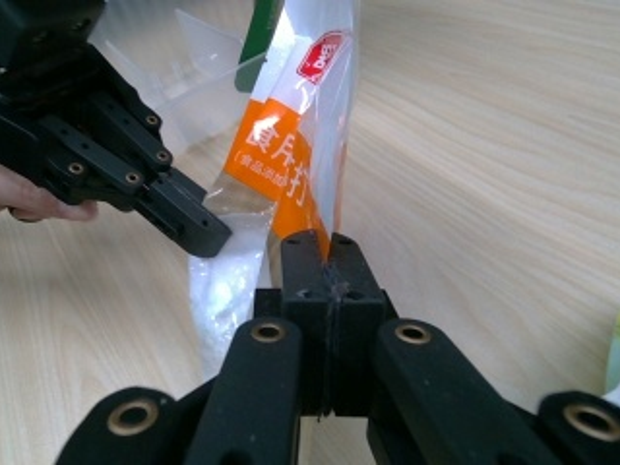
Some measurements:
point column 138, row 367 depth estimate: 22.3 centimetres
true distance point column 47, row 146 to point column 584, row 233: 27.2 centimetres
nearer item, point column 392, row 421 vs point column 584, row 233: point column 392, row 421
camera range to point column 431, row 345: 6.8 centimetres
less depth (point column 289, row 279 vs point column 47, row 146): point column 289, row 279
